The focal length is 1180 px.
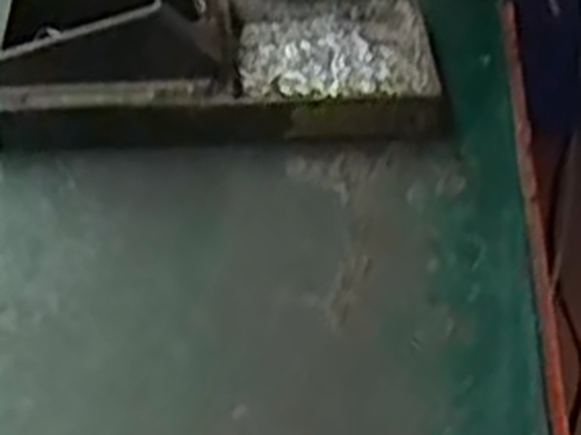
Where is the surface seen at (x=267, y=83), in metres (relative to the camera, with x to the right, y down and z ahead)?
(-0.009, -0.051, 0.445)

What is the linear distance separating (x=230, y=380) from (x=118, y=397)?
0.03 meters

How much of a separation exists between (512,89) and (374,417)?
6.70 inches

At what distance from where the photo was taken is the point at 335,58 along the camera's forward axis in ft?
1.48

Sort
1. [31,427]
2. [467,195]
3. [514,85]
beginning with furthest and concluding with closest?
1. [514,85]
2. [467,195]
3. [31,427]

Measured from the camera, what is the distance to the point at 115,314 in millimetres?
358

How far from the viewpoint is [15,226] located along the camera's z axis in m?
0.39

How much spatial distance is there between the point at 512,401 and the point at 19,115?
0.644ft

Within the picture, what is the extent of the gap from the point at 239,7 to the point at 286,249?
0.444 ft

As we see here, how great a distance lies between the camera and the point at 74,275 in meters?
0.37

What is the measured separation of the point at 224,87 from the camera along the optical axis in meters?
0.42

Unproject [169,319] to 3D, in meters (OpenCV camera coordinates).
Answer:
(-0.037, 0.031, 0.356)

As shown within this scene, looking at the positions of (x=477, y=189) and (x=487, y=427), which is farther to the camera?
(x=477, y=189)

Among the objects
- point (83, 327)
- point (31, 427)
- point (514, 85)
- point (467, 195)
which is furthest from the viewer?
point (514, 85)

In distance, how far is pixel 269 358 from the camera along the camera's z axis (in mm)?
346

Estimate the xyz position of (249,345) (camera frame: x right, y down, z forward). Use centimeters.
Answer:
(-1.2, 3.8, 35.1)

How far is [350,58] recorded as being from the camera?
45.4 cm

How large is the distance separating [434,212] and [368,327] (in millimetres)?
58

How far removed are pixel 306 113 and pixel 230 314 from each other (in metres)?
0.09

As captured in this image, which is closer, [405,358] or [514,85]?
[405,358]

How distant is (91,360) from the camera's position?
13.48 inches

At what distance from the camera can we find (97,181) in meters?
0.41
